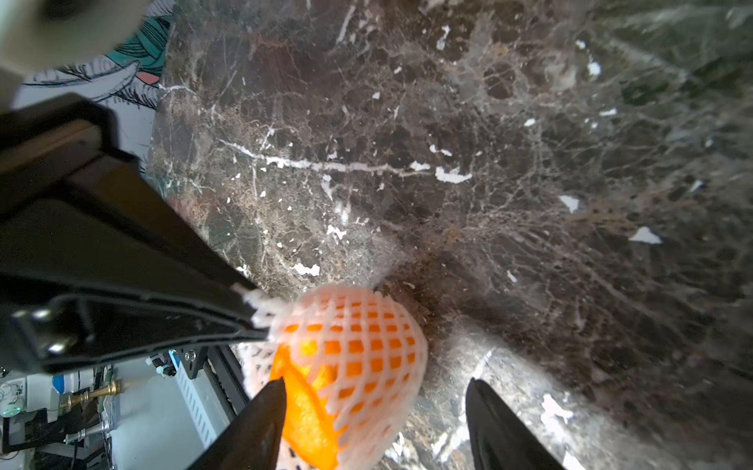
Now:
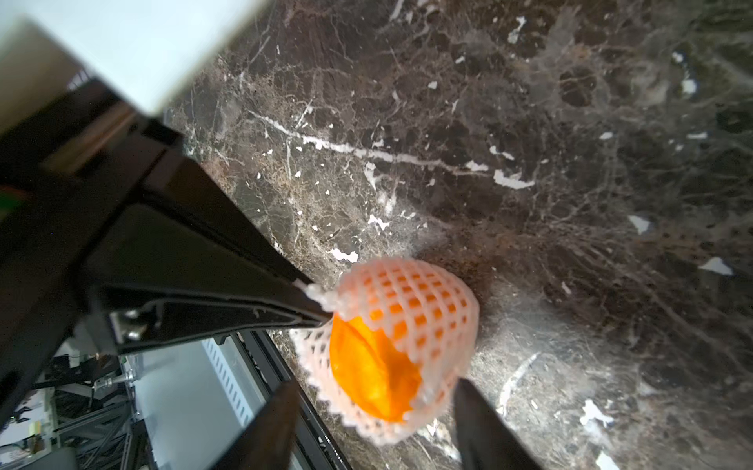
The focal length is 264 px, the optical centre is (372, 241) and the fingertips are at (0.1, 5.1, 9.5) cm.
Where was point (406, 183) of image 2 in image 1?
[359, 190]
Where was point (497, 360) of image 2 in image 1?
[455, 361]
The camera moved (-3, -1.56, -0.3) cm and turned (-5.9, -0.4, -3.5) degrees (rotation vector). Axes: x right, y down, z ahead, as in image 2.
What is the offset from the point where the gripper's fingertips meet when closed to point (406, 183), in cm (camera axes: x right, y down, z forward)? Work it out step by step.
Same point in image 1: (359, 190)
Lens distortion: small
Without the rotation = (359, 190) rotated by (5.9, 0.4, 3.5) degrees = (365, 160)
Disparity in x = 365 − 406 = -41 px
Pixels from centre = 365 − 372 = -7 px
Depth = (focal length × move right − pixels from centre × move ahead) / disparity = (264 × (-3) − (-7) × (-0.3)) / (-41) = (-792 − 2.1) / (-41) = -794.1 / (-41) = 19.4 cm
Right of the camera ≈ 2.5 cm
Down from the camera ≈ -4.0 cm
Offset = (right, down, depth) − fingertips = (2.5, -4.0, 19.4) − (0.1, 5.1, 9.5) = (2.4, -9.1, 9.9) cm
Between the fingers? no
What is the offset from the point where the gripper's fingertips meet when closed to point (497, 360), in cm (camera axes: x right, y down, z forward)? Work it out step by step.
Same point in image 1: (455, 361)
Lens distortion: small
Without the rotation = (455, 361) rotated by (5.9, 0.4, 3.5) degrees = (447, 334)
Disparity in x = 447 − 497 = -50 px
Pixels from centre = 447 − 372 = 75 px
Depth = (focal length × move right − pixels from centre × move ahead) / disparity = (264 × (-3) − 75 × (-0.3)) / (-50) = (-792 − (-22.5)) / (-50) = -769.5 / (-50) = 15.4 cm
Right of the camera ≈ 7.3 cm
Down from the camera ≈ 6.5 cm
Offset = (right, down, depth) − fingertips = (7.3, 6.5, 15.4) − (0.1, 5.1, 9.5) = (7.2, 1.4, 5.9) cm
Between the fingers? no
